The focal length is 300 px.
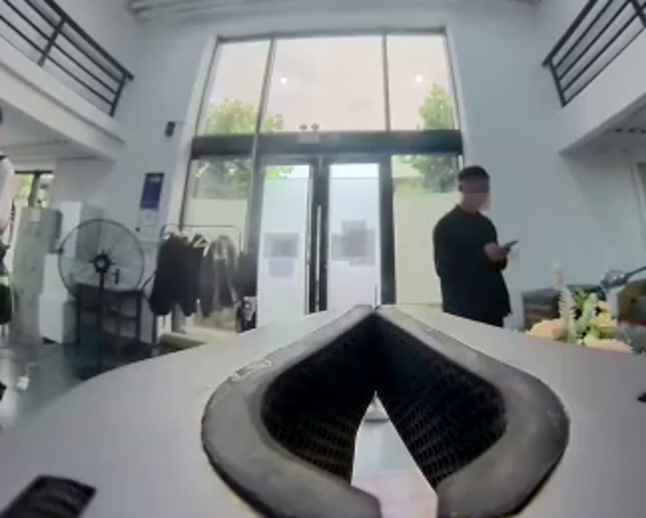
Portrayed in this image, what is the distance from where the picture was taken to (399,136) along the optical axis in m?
3.150

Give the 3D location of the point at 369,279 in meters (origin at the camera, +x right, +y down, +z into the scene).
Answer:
(0.483, 0.228, 3.225)

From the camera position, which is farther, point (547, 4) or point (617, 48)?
point (547, 4)

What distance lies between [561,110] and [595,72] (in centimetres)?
57.0

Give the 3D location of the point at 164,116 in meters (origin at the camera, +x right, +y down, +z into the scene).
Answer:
(-2.043, -1.638, 3.322)

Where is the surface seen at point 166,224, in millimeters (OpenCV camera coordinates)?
(-1737, -310, 3261)

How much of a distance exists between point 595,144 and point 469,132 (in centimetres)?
166.2

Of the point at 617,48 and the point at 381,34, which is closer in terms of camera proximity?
the point at 617,48

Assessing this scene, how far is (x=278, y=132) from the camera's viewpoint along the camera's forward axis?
10.905ft

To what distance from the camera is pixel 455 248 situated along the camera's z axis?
1618 millimetres

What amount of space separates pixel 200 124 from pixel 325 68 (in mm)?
1790

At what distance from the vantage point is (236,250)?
10.479 feet

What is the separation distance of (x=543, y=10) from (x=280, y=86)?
3684 mm

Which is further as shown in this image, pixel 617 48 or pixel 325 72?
pixel 325 72

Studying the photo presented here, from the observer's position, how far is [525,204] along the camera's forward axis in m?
2.738

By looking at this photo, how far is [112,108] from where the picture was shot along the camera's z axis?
330.3 centimetres

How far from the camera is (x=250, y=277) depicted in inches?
132.52

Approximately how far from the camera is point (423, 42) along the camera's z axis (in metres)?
3.154

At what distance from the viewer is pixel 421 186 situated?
10.408 feet

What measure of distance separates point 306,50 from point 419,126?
6.184 ft

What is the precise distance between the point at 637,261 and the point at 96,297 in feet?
18.967
